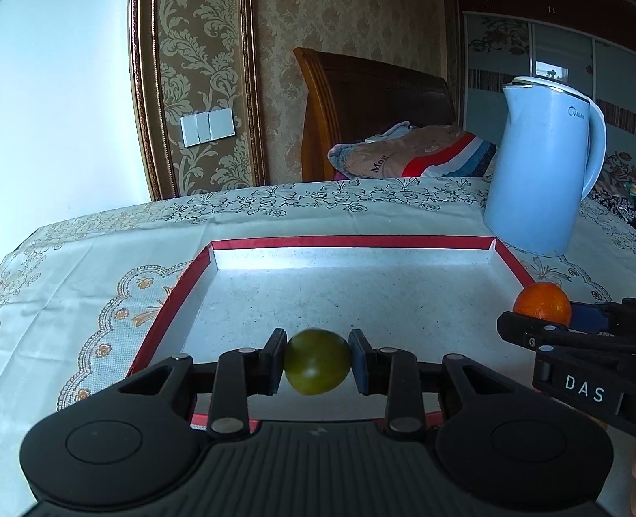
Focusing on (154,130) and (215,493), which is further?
(154,130)

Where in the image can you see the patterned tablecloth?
(97,285)

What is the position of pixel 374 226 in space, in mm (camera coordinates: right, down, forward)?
(75, -42, 393)

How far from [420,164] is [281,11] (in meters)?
0.772

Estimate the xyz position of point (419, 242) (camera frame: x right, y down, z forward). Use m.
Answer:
(0.103, -0.016, 0.299)

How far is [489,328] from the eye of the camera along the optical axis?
0.229 meters

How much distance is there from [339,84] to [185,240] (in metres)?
1.015

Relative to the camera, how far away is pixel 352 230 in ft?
1.269

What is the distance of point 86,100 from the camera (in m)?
0.513

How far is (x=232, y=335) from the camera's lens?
0.777ft

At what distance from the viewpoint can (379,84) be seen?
1.309 m

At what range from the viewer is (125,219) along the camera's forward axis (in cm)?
46.4

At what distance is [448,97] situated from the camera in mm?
2144

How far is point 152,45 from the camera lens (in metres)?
0.546

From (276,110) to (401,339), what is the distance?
101.3 cm

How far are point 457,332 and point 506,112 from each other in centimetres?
354.3

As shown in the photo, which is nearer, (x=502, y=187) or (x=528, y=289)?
(x=528, y=289)

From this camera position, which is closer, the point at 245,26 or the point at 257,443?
the point at 257,443
